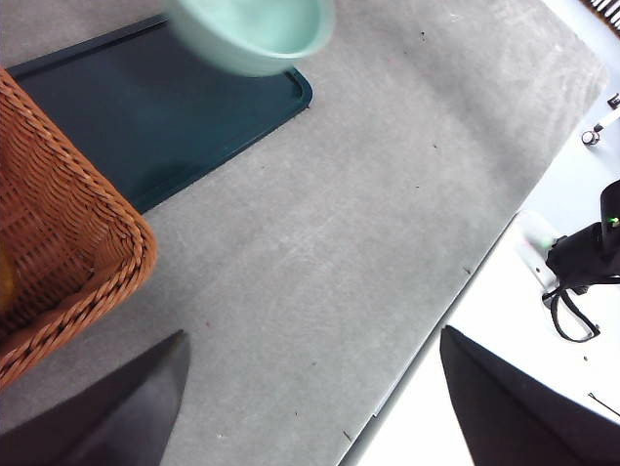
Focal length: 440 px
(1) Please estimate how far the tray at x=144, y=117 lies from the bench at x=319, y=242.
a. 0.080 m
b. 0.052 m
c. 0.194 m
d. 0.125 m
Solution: c.
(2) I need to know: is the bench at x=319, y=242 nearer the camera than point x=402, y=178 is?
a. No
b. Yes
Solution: b.
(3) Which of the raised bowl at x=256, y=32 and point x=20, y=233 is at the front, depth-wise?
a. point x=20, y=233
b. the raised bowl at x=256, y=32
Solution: a.
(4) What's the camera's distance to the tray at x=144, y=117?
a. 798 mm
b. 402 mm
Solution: b.
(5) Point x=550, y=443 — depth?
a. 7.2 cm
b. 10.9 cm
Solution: a.
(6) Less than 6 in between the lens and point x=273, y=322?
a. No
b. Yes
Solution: a.
